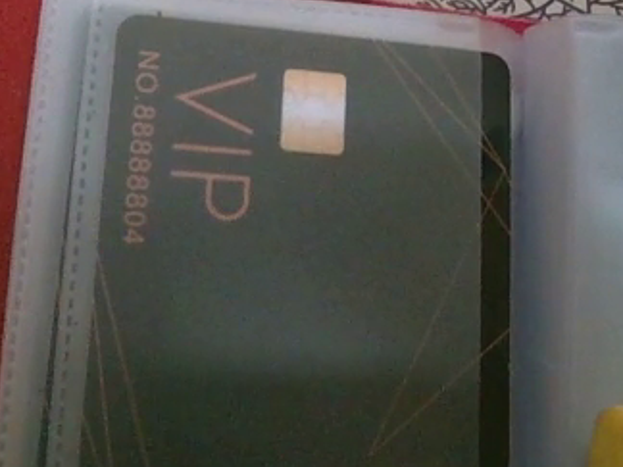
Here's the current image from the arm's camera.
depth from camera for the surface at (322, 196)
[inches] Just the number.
3.8

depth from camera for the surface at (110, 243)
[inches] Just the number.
3.6

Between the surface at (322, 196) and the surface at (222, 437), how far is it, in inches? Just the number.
1.3

